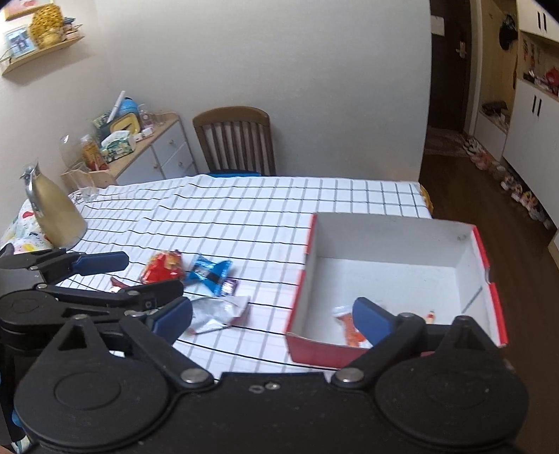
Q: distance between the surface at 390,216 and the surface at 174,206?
Around 20.5 inches, point to point.
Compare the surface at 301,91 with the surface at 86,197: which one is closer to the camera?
Should be the surface at 86,197.
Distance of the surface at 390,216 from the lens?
14.6 inches.
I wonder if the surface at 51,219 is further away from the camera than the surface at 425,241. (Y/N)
Y.
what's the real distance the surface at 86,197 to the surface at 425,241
I'd say 40.4 inches.
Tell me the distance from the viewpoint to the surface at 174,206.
Depth: 25.5 inches.
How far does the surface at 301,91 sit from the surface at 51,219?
Roughly 42.9 inches.
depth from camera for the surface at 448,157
I'd say 80.0 inches.
